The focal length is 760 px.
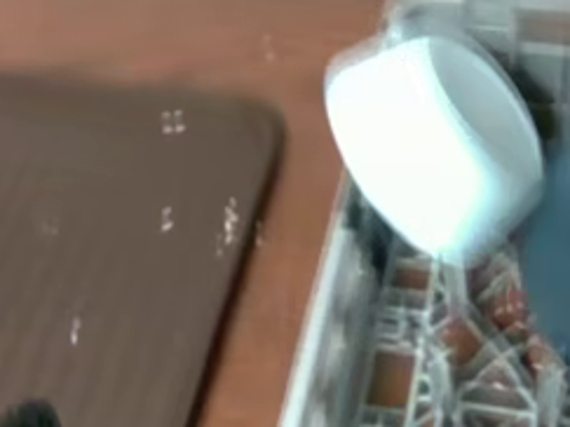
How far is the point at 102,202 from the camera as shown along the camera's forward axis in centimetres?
53.1

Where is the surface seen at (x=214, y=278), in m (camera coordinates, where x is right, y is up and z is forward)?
(-0.040, -0.039, 0.482)

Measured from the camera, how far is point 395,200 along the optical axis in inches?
13.13

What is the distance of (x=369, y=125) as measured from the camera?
0.337m

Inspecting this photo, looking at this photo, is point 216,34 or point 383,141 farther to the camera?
point 216,34

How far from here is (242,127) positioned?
535mm

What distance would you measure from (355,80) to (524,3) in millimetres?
133

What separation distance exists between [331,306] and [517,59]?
0.691 ft

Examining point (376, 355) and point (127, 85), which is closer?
point (376, 355)

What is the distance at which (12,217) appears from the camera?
539 millimetres

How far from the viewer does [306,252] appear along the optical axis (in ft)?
1.583

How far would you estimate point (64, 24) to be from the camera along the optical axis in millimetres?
628

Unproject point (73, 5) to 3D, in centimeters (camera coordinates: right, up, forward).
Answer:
(-16.3, 16.6, 63.7)

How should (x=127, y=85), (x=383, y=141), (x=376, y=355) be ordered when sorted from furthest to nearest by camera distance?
(x=127, y=85) → (x=376, y=355) → (x=383, y=141)

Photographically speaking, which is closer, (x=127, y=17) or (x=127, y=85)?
(x=127, y=85)

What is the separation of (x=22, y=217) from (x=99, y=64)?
0.133 m

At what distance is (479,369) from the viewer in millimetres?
406

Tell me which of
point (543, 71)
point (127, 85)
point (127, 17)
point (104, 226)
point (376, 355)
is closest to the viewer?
point (376, 355)

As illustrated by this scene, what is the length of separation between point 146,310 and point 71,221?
8.9 cm

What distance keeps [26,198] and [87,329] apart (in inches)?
4.45

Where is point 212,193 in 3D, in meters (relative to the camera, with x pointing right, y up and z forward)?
(-0.045, 0.014, 0.515)

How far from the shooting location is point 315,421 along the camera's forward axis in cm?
34.5

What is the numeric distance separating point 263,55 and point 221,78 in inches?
1.40
